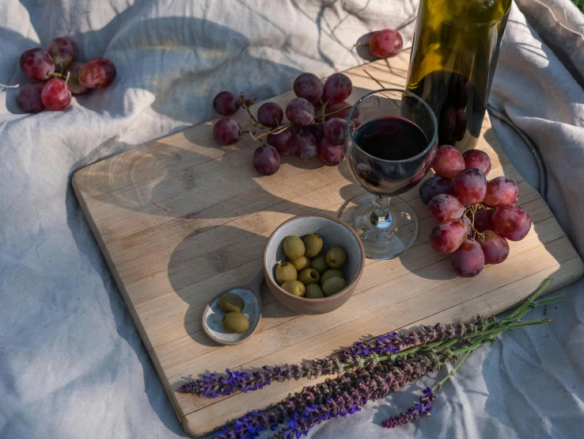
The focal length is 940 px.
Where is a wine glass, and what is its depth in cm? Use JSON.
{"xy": [387, 166], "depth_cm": 67.7}
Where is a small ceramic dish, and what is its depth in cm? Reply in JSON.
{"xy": [329, 240], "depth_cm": 74.5}
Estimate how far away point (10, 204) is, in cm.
80.7
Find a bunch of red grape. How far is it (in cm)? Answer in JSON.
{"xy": [301, 125], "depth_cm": 80.5}
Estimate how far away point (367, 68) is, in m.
0.896
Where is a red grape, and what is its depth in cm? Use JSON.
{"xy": [448, 236], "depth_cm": 74.4}
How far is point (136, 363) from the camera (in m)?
0.751
